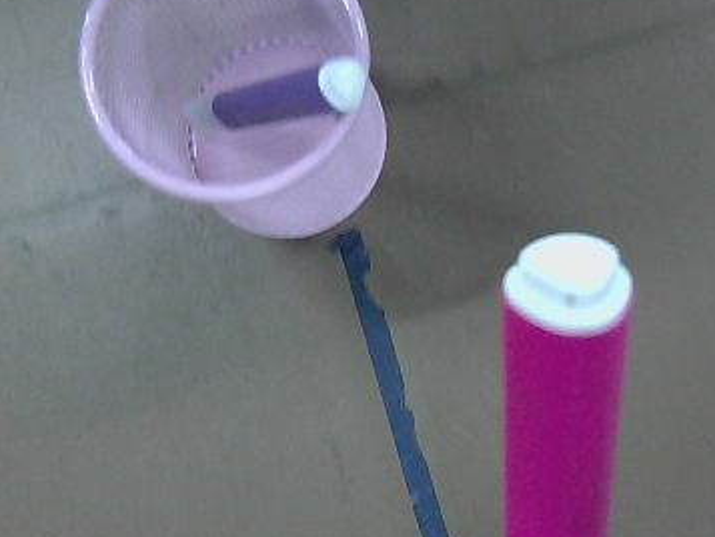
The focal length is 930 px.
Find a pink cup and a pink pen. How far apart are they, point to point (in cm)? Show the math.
Pink cup: pixel (223, 1), depth ≈ 29.3 cm
Pink pen: pixel (569, 285), depth ≈ 11.1 cm
Difference across the image ≈ 13.2 cm
Depth difference = 29.3 - 11.1 = 18.2 cm
Straight-line distance = √(difference across the image² + depth difference²) = √(13.2² + 18.2²) = 22.5 cm
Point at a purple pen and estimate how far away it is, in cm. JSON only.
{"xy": [329, 87], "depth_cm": 27.2}
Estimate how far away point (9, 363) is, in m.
0.373
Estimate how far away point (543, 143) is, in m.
0.388
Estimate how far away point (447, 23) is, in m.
0.395
